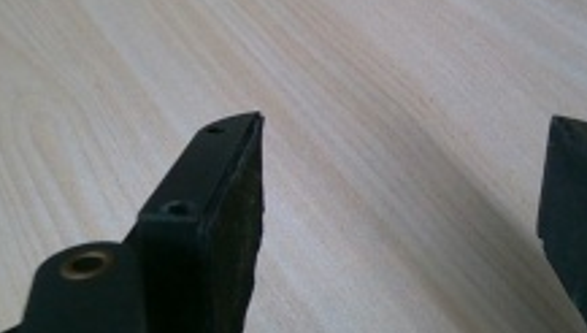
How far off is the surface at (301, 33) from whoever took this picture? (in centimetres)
16.9 cm

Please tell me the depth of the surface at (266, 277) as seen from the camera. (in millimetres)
154 mm

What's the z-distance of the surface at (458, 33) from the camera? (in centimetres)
15.0 cm

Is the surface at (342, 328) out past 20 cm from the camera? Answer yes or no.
no

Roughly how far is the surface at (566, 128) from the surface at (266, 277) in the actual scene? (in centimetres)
8.9 cm

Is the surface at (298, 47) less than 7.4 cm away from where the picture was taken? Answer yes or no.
no

